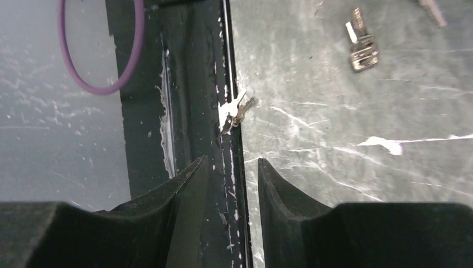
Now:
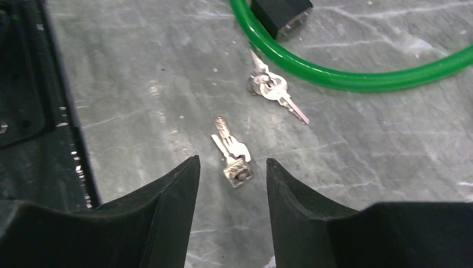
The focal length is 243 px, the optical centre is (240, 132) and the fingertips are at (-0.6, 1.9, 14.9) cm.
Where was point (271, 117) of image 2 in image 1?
[406, 16]
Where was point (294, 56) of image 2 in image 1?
out of view
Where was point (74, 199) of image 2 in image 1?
[213, 58]
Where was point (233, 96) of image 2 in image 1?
out of view
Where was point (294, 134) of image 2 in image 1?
[424, 35]
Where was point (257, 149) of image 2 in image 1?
[384, 43]
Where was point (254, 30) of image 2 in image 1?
out of view
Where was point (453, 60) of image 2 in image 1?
out of view
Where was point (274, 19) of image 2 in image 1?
out of view
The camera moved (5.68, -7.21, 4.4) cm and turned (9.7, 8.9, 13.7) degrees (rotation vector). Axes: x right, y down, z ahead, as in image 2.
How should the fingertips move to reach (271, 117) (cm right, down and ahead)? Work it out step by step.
Match in image 1: (406, 16)
Lens distortion: small
With the camera's turn undone = (406, 16) rotated by (-9.7, -8.9, -13.7) degrees = (325, 43)
Shift in y = 43 − 117 = -74 px
Pixels from centre = 43 − 132 = -89 px
Depth = (focal length × move down − pixels from centre × move ahead) / shift = (243 × (-7.21) − (-89) × 4.4) / (-74) = (-1752.03 − (-391.6)) / (-74) = -1360.43 / (-74) = 18.4 cm
Right of the camera = (x − centre x) × depth / focal length = (271 − 240) × 18.4 / 243 = 2.3 cm
Down from the camera = (y − centre y) × depth / focal length = (117 − 132) × 18.4 / 243 = -1.1 cm
From the fingertips = (right, down, depth) − fingertips = (2.3, -1.1, 18.4) − (-0.6, 1.9, 14.9) = (2.9, -3.0, 3.5) cm
Would the fingertips close on that exact spot? no
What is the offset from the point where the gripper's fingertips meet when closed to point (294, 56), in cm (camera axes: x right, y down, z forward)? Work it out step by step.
Match in image 1: out of view, so can't triangulate
Depth ≈ 17.2 cm
Right of the camera = (x − centre x) × depth / focal length = (294 − 240) × 17.2 / 243 = 3.8 cm
Down from the camera = (y − centre y) × depth / focal length = (56 − 132) × 17.2 / 243 = -5.4 cm
From the fingertips = (right, down, depth) − fingertips = (3.8, -5.4, 17.2) − (-0.6, 1.9, 14.9) = (4.4, -7.3, 2.3) cm
Would the fingertips close on that exact spot? no
